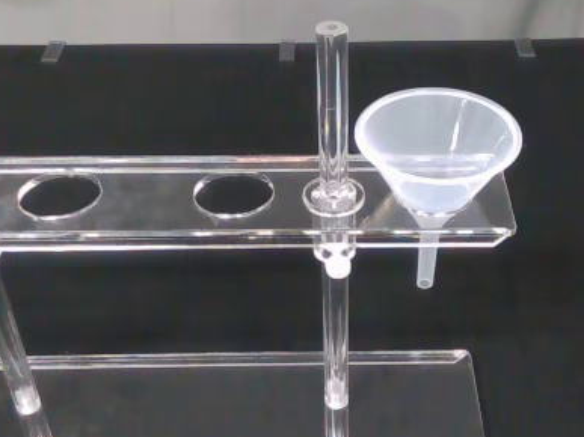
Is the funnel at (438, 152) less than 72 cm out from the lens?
Yes.
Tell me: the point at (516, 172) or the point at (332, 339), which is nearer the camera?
point at (332, 339)
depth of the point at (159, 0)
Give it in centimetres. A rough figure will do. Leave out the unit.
122
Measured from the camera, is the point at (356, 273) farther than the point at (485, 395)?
Yes.
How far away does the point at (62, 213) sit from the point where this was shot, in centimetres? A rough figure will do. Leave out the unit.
54
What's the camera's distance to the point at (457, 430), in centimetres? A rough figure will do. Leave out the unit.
61
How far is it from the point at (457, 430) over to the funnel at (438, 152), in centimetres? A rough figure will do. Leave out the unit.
20
